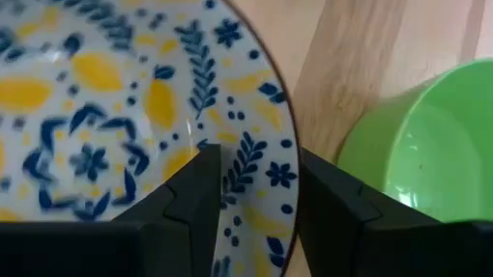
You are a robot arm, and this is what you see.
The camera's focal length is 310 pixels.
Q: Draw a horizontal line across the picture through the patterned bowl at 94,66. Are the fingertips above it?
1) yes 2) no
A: 2
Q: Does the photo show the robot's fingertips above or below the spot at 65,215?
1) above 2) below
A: 1
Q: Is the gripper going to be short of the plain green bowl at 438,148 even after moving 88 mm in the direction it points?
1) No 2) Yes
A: 1
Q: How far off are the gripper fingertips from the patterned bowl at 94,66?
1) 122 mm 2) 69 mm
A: 2
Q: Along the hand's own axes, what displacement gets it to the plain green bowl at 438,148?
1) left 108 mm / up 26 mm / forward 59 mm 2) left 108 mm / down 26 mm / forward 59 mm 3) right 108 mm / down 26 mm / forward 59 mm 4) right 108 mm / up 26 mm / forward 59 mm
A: 3
